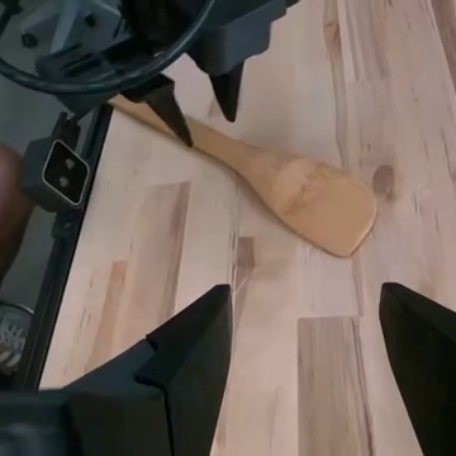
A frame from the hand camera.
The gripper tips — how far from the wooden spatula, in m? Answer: approx 0.204 m
